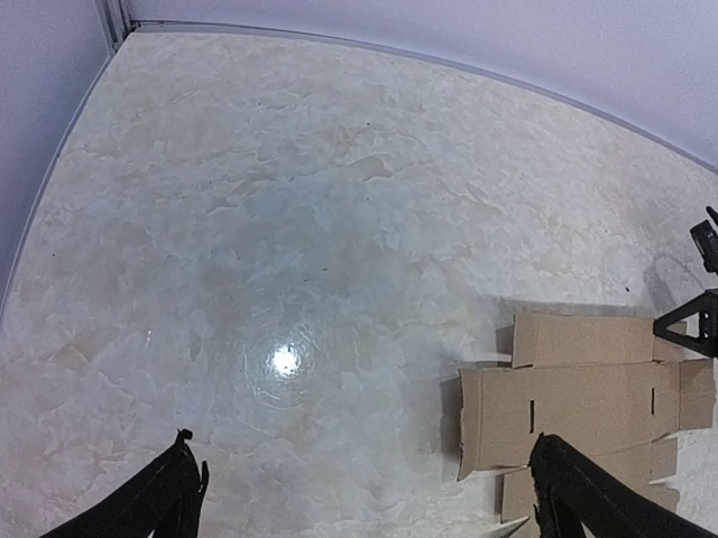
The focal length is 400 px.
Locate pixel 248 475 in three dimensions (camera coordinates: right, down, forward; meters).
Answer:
(-0.083, 0.154, 0.261)

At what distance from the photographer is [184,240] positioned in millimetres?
317

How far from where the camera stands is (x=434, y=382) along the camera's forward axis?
1.034 ft

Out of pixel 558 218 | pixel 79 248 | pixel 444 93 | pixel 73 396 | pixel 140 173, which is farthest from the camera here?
pixel 444 93

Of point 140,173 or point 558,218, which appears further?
point 558,218

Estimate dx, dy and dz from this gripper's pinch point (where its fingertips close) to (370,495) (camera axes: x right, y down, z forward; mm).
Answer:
(7, 124, 178)

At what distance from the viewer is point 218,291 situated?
0.308 m

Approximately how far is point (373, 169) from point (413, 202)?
2.00 inches

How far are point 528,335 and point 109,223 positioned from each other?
388 mm

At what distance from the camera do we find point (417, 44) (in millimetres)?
481

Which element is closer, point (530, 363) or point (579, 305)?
point (530, 363)

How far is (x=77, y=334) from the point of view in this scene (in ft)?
0.882

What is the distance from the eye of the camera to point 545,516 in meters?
0.081

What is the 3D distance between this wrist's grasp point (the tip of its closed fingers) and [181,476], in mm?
48

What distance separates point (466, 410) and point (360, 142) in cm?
27.2

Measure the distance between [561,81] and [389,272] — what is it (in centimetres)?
43.7

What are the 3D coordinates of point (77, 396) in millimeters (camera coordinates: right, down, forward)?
(-227, 102, 252)

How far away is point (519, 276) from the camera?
0.369m

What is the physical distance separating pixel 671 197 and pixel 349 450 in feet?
1.971

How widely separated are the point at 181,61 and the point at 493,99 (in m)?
0.391

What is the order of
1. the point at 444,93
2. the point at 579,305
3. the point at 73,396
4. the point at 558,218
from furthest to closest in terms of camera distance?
the point at 444,93
the point at 558,218
the point at 579,305
the point at 73,396

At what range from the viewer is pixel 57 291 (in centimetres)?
27.6

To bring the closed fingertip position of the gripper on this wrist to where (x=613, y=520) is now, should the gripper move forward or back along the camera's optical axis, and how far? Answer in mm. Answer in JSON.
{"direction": "back", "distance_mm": 40}

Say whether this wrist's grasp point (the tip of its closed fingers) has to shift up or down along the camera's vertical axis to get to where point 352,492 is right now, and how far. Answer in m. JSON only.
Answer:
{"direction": "down", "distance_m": 0.120}

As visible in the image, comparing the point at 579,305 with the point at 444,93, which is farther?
the point at 444,93

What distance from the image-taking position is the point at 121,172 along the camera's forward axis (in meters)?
0.328

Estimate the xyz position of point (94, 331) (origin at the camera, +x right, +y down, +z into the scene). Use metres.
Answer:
(-0.218, 0.051, 0.274)
